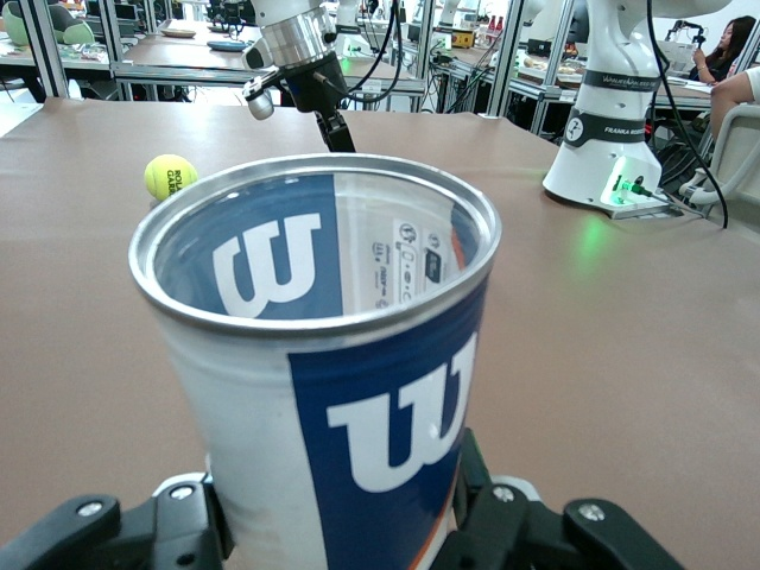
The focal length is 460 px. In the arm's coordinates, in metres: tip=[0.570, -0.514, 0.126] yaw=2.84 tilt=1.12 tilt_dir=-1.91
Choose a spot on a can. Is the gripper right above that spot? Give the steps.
Can: pixel (346, 393)
Spot straight below the gripper: below the image
Offset right in the image ≈ -0.003 m
Offset up in the image ≈ -0.045 m, after correcting for the viewing angle (in raw pixels, the point is above the landing spot)
Image right, in the arm's axes = (cos(yaw), sin(yaw)) = (cos(2.84), sin(2.84)) = (-0.955, 0.297)
Image up, in the arm's axes = (-sin(yaw), cos(yaw)) = (-0.297, -0.955)
Move = offset right * image right + offset up * image up = -0.003 * (-0.955, 0.297) + (-0.045) * (-0.297, -0.955) = (0.016, 0.042) m
Goal = tip + move = (0.570, -0.514) + (0.016, 0.042) = (0.586, -0.472) m
Distance to move = sqrt(0.016^2 + 0.042^2) = 0.045 m
Lined up (within 0.02 m)? 0.045 >= 0.02, so no
